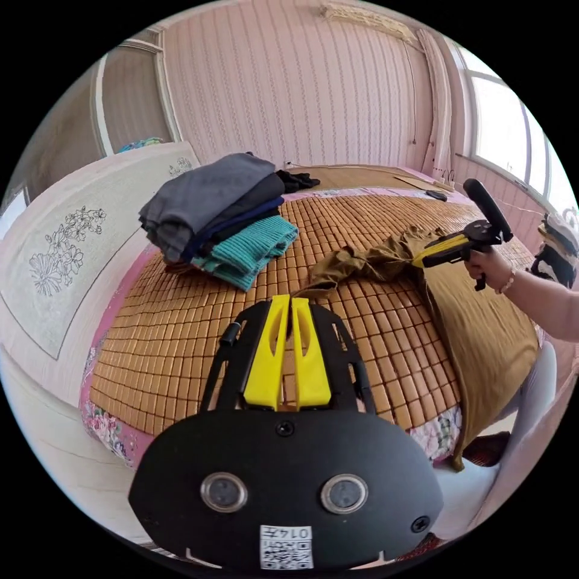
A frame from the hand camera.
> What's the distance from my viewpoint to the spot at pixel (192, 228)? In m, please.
approx. 0.250 meters
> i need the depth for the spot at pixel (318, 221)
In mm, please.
approx. 568 millimeters
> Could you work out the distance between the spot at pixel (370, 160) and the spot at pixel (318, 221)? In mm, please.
approx. 1709 millimeters
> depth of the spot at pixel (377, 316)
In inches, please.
approx. 11.9 inches
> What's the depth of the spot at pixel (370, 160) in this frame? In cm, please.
approx. 141.6 centimeters
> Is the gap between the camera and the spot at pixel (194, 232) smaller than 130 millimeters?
no
